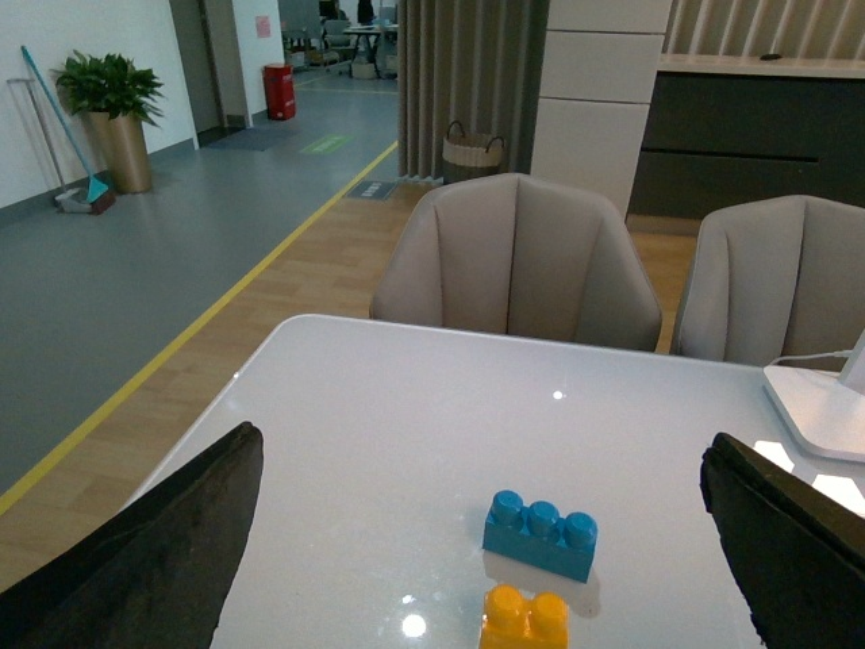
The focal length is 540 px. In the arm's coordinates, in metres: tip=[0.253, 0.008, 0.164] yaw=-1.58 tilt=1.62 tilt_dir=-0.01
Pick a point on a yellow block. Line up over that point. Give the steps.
Yellow block: at (527, 618)
Going straight down, the gripper lands: below the image
Gap right in the image ~ 0.066 m
Gap up in the image ~ 0.166 m
Image right, in the arm's axes = (cos(yaw), sin(yaw)) = (cos(-1.58), sin(-1.58)) = (-0.009, -1.000)
Image up, in the arm's axes = (-sin(yaw), cos(yaw)) = (1.000, -0.009)
Move = gap right * image right + gap up * image up = 0.066 * (-0.009, -1.000) + 0.166 * (1.000, -0.009) = (0.165, -0.067) m
Goal = tip + move = (0.253, 0.008) + (0.165, -0.067) = (0.418, -0.059) m
Distance to move = sqrt(0.165**2 + (-0.067)**2) = 0.178 m
Already lined up (within 0.02 m)? 0.178 >= 0.02, so no
